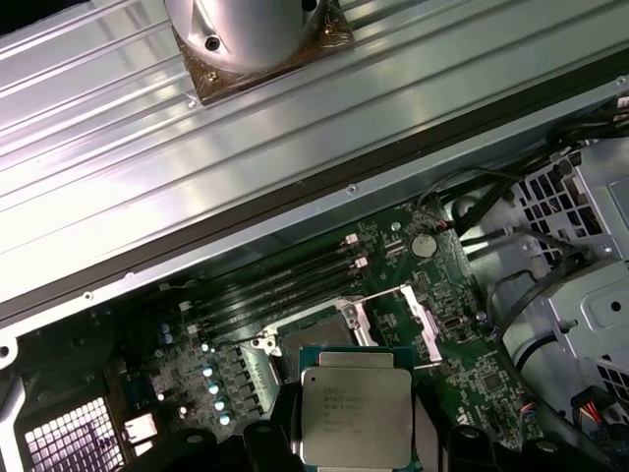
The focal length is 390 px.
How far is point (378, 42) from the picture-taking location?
36.5 cm

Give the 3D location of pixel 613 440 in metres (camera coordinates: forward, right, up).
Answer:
(0.239, 0.186, -0.122)

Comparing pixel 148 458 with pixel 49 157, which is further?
pixel 49 157

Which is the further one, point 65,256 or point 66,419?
point 65,256

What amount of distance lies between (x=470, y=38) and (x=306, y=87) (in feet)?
0.521

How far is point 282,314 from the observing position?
0.328 meters

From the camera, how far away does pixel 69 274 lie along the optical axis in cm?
18.8

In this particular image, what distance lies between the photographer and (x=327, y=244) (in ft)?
1.083

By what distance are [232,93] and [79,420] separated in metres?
0.297

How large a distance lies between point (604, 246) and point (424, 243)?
0.398ft

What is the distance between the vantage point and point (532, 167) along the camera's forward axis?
300mm

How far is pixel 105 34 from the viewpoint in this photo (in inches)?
15.24

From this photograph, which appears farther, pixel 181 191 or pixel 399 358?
pixel 181 191

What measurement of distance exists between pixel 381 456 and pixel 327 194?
0.370 feet

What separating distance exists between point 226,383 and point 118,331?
10.4cm

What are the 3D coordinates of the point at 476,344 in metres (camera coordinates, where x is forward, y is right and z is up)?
(0.317, 0.134, -0.083)

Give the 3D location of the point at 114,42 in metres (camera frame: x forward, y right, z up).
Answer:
(0.386, -0.198, 0.201)

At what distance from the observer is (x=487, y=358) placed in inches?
12.42

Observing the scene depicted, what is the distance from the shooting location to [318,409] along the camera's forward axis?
0.148 m

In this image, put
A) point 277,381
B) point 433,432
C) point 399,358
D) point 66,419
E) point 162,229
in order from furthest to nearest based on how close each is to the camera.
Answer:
1. point 162,229
2. point 277,381
3. point 66,419
4. point 399,358
5. point 433,432

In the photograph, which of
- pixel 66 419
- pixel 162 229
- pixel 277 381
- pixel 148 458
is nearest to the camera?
pixel 148 458

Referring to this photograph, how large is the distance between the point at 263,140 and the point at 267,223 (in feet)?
0.657

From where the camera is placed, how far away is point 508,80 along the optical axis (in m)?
0.350
